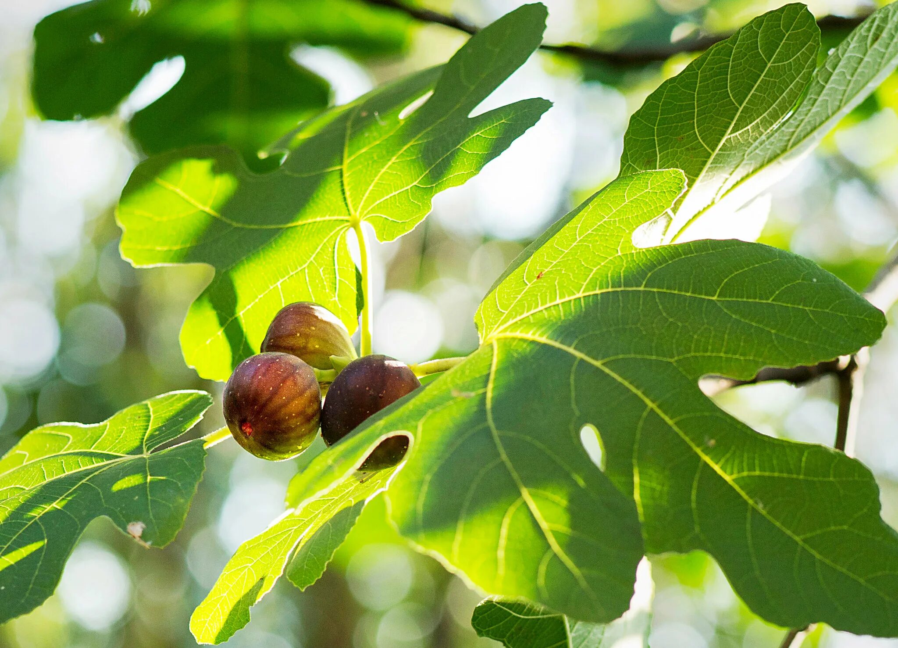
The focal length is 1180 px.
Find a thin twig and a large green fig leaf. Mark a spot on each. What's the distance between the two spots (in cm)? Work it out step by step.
Thin twig: at (845, 402), depth ≈ 53.6 cm
Large green fig leaf: at (280, 550), depth ≈ 47.3 cm
Difference in the image plane ≈ 25.3 cm
Depth difference = 53.6 - 47.3 = 6.3 cm
Distance = √(difference in the image plane² + depth difference²) = √(25.3² + 6.3²) = 26.1 cm
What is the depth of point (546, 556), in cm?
36.2
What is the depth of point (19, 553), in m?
0.405
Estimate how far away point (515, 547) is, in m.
0.363
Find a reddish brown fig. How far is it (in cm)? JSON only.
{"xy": [366, 401], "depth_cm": 42.9}
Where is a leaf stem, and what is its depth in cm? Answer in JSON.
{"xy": [365, 291], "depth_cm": 52.3}
